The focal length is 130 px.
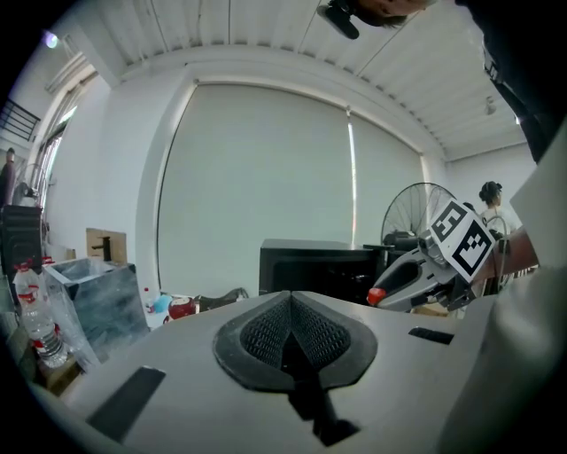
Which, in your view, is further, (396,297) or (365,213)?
(365,213)

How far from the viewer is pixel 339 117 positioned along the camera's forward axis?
3.882 feet

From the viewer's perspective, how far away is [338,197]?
1175mm

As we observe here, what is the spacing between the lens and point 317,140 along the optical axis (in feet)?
3.69

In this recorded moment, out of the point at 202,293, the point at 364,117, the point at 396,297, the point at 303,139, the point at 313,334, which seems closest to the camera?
the point at 313,334

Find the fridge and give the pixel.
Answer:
(315, 269)

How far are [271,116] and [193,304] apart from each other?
170.8 cm

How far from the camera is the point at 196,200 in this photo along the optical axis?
0.92m

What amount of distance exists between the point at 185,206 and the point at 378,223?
1844mm

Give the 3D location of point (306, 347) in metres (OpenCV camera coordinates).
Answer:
(0.015, 0.095, 0.083)

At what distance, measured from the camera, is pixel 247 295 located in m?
0.99

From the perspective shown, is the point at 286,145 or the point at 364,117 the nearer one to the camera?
the point at 286,145

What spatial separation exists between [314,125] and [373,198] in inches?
37.95

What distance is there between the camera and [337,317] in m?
0.07

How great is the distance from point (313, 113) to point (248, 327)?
162.3 centimetres

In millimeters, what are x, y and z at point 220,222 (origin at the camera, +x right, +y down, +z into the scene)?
(-510, -33, 962)

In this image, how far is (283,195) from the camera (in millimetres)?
1062

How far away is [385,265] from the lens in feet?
1.11
